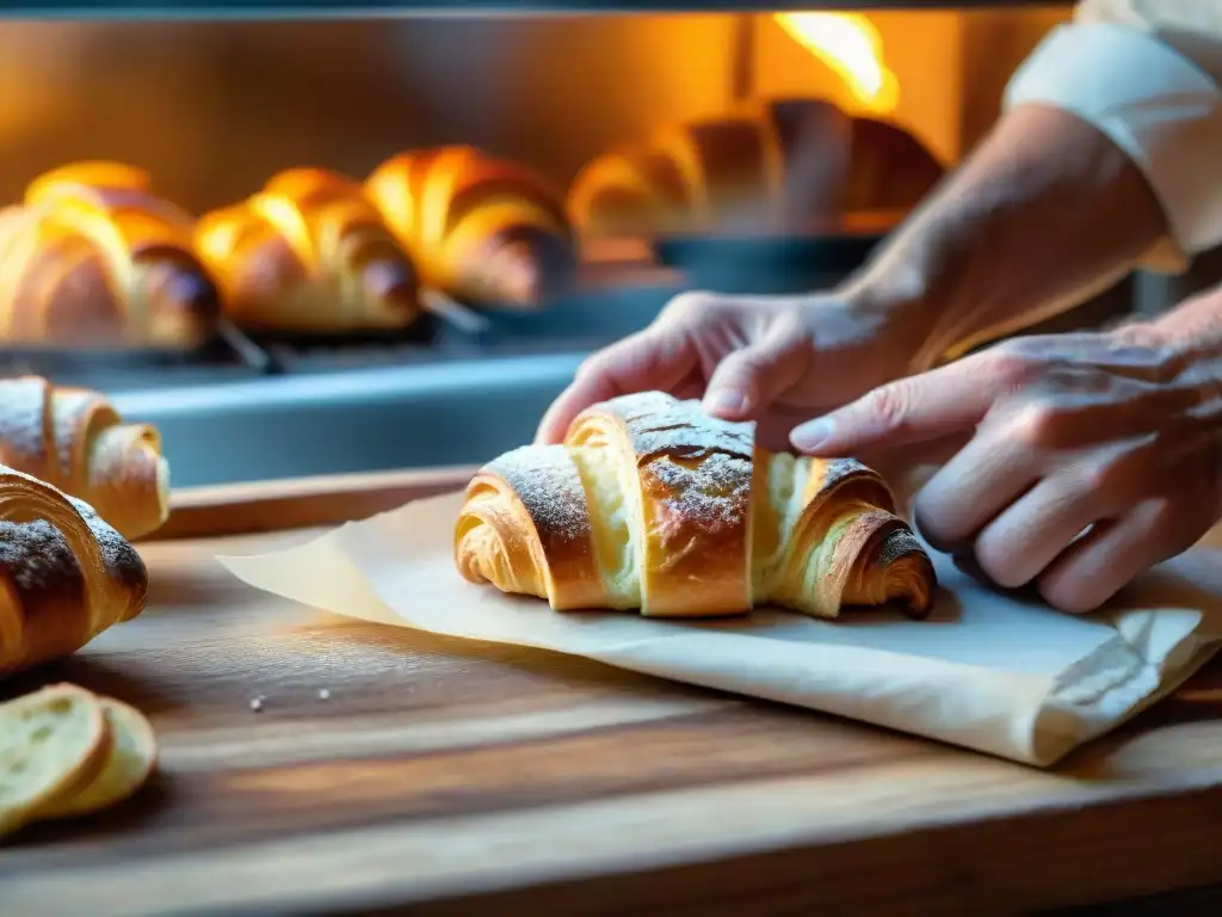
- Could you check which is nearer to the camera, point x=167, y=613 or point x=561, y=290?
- point x=167, y=613
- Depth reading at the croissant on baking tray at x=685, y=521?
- about 70.5 centimeters
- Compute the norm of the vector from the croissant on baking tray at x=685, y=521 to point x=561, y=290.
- about 33.8 centimeters
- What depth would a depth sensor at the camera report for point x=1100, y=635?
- about 70.3 centimeters
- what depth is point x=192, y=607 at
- about 75.8 centimeters
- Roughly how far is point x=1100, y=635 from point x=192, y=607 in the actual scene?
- about 31.7 centimeters
